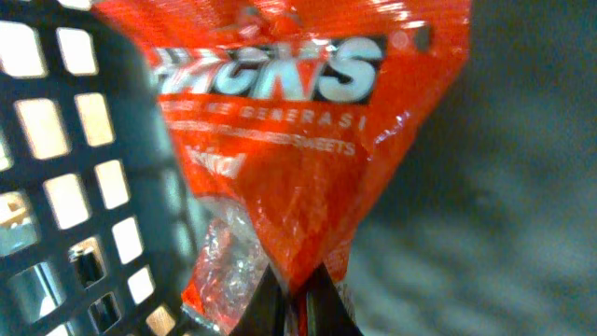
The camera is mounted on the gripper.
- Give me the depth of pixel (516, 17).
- Approximately 10.3 cm
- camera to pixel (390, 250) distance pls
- Approximately 14.8 cm
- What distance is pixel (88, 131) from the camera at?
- Approximately 14.9 cm
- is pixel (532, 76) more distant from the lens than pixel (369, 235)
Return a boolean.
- False
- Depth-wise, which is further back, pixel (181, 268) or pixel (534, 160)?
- Pixel (181, 268)
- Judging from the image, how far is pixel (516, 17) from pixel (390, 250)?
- Approximately 10.7 cm
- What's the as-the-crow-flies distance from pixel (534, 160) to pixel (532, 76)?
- Approximately 3.2 cm
